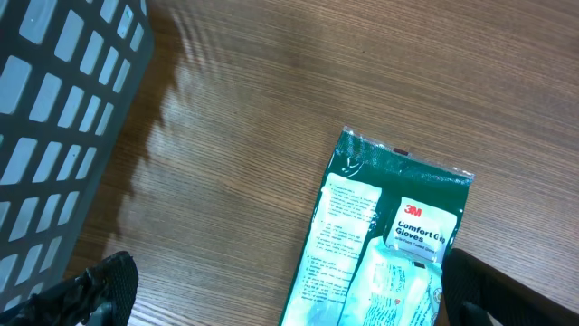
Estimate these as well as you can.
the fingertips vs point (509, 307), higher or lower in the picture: higher
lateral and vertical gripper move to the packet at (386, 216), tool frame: 89 millimetres right; 90 millimetres down
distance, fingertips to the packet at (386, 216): 197 millimetres
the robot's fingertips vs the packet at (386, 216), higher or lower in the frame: lower
